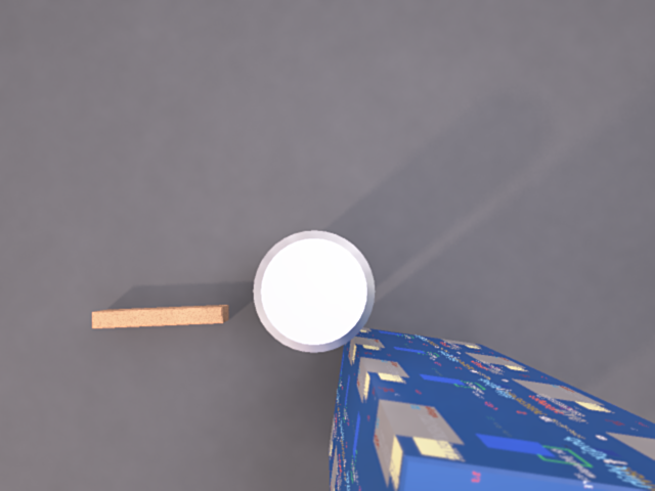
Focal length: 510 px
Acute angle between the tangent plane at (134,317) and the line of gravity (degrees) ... 90
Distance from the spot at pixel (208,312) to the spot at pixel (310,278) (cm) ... 13.3
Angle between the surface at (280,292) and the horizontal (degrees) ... 0
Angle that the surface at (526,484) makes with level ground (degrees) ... 1
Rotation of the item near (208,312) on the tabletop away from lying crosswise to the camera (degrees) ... 2
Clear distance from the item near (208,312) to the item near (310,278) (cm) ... 3.6
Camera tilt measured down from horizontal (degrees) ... 87
